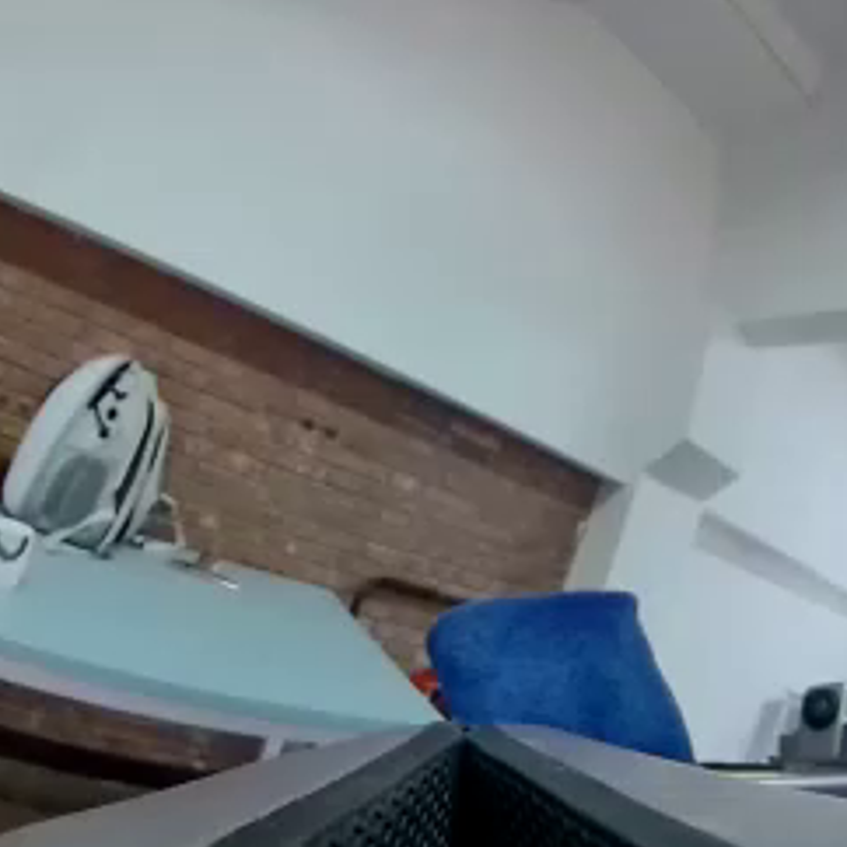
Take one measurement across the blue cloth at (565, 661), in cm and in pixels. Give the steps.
True span ≈ 7.7 cm
Edge pixels: (428, 637), (662, 679)
Span in the image = sqrt((662 - 428)^2 + (679 - 637)^2) = 238 px
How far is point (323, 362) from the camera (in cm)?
150.6
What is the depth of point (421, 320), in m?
1.483
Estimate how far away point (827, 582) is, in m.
2.777
